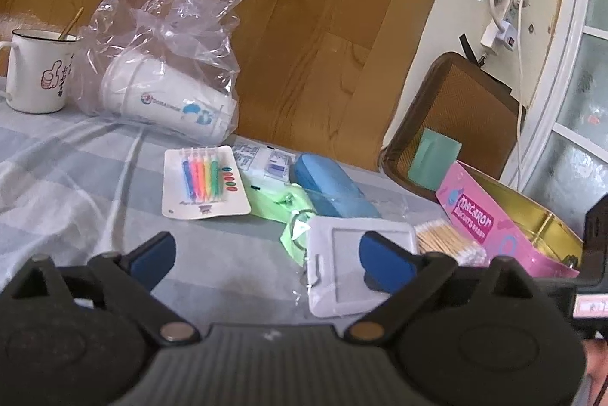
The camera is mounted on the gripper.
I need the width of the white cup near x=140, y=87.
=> 0.067 metres.
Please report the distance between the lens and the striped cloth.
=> 0.211 metres.
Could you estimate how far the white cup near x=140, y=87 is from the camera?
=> 0.333 metres.
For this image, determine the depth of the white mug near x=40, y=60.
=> 0.271 metres.
